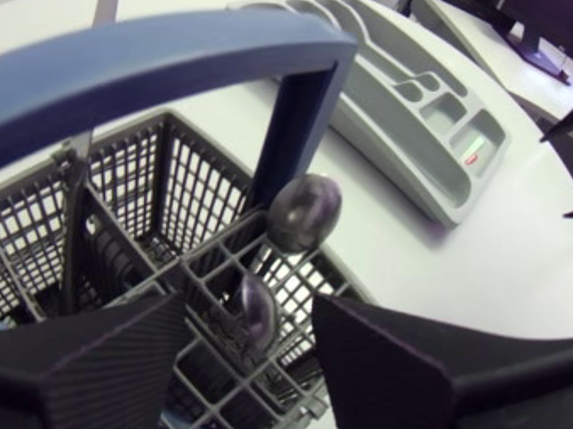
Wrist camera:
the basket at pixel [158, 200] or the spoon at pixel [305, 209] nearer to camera In the depth comparison of the basket at pixel [158, 200] and the spoon at pixel [305, 209], the closer one is the spoon.
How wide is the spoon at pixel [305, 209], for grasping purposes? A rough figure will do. The spoon at pixel [305, 209] is approximately 1 inch in width.
